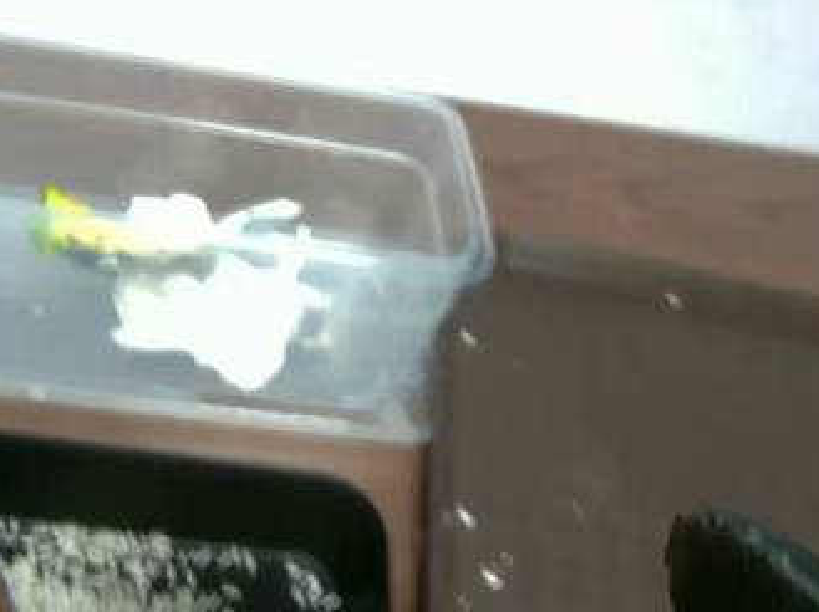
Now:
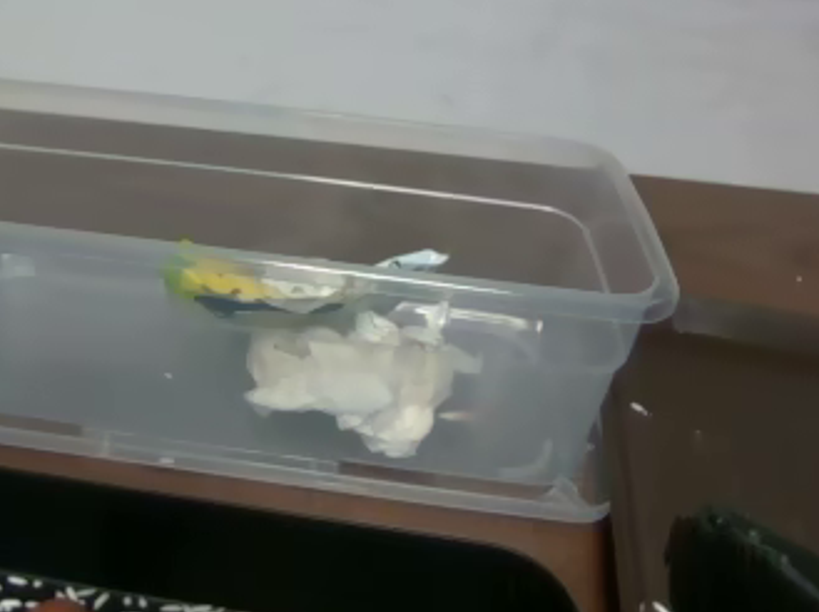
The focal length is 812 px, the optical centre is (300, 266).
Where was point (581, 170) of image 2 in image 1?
[428, 122]
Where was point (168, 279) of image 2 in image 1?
[31, 234]
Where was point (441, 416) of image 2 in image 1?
[295, 346]
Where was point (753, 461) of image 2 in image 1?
[558, 384]
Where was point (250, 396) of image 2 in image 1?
[115, 335]
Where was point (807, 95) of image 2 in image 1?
[649, 40]
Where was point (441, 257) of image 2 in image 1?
[295, 208]
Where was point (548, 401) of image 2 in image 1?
[381, 342]
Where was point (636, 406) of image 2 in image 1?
[465, 336]
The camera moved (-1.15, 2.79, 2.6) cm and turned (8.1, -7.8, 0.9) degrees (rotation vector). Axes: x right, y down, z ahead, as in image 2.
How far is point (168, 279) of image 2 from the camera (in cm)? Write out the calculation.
Same point in image 1: (31, 234)
Lens distortion: small
Without the rotation = (31, 234) rotated by (-8.1, 7.8, -0.9) degrees = (149, 352)
Parallax in y = 352 − 279 = 73 px
Pixels from centre = 352 − 266 = 86 px
Depth = (focal length × move down − pixels from centre × move ahead) / parallax = (812 × 2.79 − 86 × 2.6) / 73 = (2265.48 − 223.6) / 73 = 2041.88 / 73 = 28.0 cm
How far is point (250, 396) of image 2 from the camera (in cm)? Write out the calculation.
Same point in image 1: (115, 335)
Lens distortion: small
Without the rotation = (115, 335) rotated by (-8.1, 7.8, -0.9) degrees = (228, 452)
Parallax in y = 452 − 396 = 56 px
Pixels from centre = 452 − 266 = 186 px
Depth = (focal length × move down − pixels from centre × move ahead) / parallax = (812 × 2.79 − 186 × 2.6) / 56 = (2265.48 − 483.6) / 56 = 1781.88 / 56 = 31.8 cm
